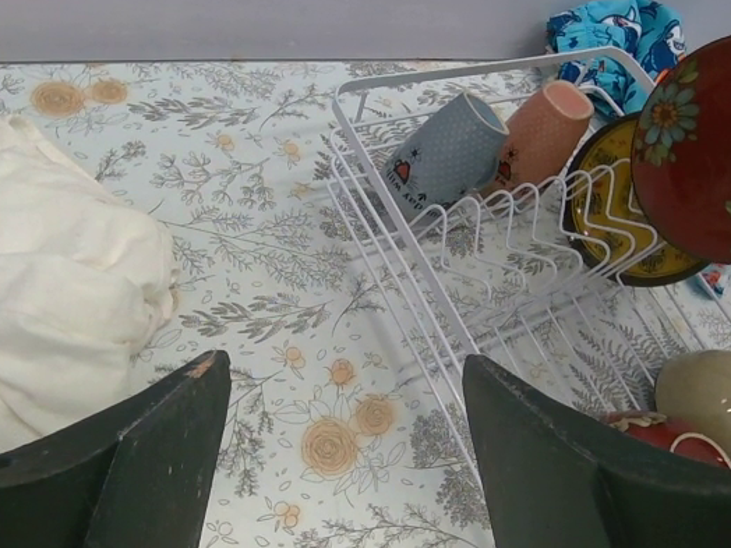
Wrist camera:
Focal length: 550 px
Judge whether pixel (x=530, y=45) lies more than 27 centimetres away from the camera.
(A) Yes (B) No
A
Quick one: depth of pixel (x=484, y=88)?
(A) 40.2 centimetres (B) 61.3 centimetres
B
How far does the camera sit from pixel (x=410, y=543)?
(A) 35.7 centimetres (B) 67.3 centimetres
A
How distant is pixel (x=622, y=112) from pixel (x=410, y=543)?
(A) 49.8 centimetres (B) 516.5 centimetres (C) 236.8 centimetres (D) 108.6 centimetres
A
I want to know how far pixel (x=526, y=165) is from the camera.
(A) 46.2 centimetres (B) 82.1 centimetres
A
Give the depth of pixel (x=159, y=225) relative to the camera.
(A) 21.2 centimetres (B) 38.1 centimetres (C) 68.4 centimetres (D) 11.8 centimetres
B
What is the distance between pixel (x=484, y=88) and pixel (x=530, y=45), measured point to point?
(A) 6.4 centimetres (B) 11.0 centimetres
B
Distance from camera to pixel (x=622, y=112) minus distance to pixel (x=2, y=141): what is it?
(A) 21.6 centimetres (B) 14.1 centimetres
A
